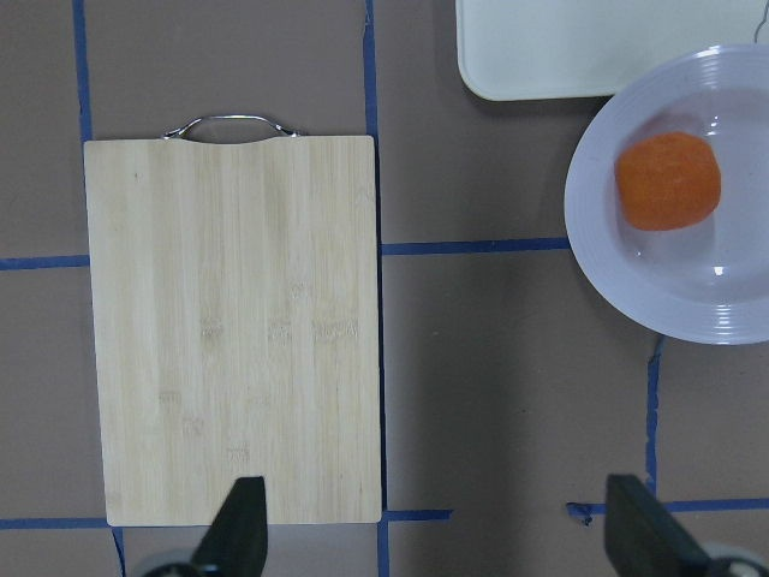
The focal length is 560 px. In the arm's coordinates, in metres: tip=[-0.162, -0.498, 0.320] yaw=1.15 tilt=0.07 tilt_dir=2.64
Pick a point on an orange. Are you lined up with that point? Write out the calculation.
Orange: pixel (668, 173)
Spot straight below the gripper: (403, 340)
Error right in the image ≈ 0.206 m
Error up in the image ≈ 0.130 m
Image right, in the arm's axes = (cos(yaw), sin(yaw)) = (cos(1.15), sin(1.15)) = (0.408, 0.913)
Image up, in the arm's axes = (-sin(yaw), cos(yaw)) = (-0.913, 0.408)
Move = error right × image right + error up × image up = 0.206 × (0.408, 0.913) + 0.130 × (-0.913, 0.408) = (-0.035, 0.241) m
Goal = tip + move = (-0.162, -0.498) + (-0.035, 0.241) = (-0.197, -0.257) m
Length of the move = √((-0.035)² + 0.241²) = 0.244 m
Lined up (within 0.02 m)? 0.244 ≥ 0.02, so no
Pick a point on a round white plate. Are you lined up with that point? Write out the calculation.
Round white plate: pixel (692, 283)
Spot straight below the gripper: (403, 340)
Error right in the image ≈ 0.247 m
Error up in the image ≈ 0.044 m
Image right, in the arm's axes = (cos(yaw), sin(yaw)) = (cos(1.15), sin(1.15)) = (0.408, 0.913)
Image up, in the arm's axes = (-sin(yaw), cos(yaw)) = (-0.913, 0.408)
Move = error right × image right + error up × image up = 0.247 × (0.408, 0.913) + 0.044 × (-0.913, 0.408) = (0.061, 0.243) m
Goal = tip + move = (-0.162, -0.498) + (0.061, 0.243) = (-0.101, -0.255) m
Length of the move = √(0.061² + 0.243²) = 0.251 m
Lined up (within 0.02 m)? 0.251 ≥ 0.02, so no
